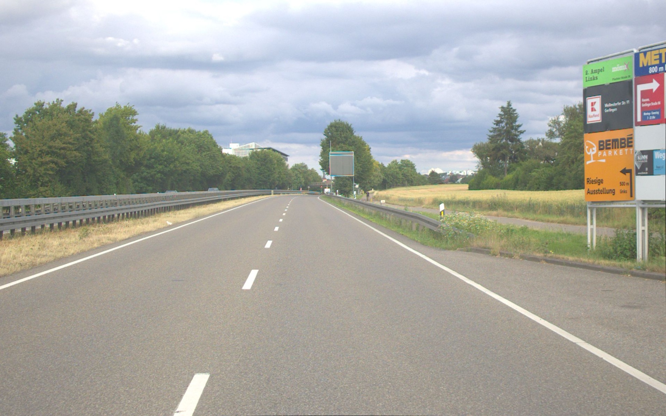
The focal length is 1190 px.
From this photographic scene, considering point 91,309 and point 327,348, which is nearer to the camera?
point 327,348

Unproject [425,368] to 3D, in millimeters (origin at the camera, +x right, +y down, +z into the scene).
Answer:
(828, 1425, 10343)

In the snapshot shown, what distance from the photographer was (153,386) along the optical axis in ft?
30.5

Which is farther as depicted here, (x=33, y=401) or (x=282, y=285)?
(x=282, y=285)

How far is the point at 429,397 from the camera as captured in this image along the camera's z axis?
8.79m

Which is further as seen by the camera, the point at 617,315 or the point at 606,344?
the point at 617,315

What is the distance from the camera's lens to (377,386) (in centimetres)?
929

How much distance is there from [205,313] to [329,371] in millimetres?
4659

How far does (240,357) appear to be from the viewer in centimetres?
1091

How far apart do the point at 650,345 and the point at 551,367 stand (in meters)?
1.83

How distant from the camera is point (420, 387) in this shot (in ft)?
30.1

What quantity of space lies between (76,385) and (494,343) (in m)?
4.50

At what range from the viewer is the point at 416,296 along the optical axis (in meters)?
16.9

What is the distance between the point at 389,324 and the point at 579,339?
229 cm

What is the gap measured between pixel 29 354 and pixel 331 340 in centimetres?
305

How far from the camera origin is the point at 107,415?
8.03 metres

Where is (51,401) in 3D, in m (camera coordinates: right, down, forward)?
(-2.02, 1.42, 8.61)

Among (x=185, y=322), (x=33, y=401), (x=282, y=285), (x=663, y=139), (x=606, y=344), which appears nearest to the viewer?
(x=33, y=401)

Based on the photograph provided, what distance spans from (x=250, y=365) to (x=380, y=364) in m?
1.14

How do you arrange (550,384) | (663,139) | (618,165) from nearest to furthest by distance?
1. (550,384)
2. (663,139)
3. (618,165)

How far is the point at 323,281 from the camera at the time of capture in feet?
63.2

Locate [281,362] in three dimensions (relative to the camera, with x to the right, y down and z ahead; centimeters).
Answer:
(-44, 140, 1056)

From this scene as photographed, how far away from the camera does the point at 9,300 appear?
15.7 metres
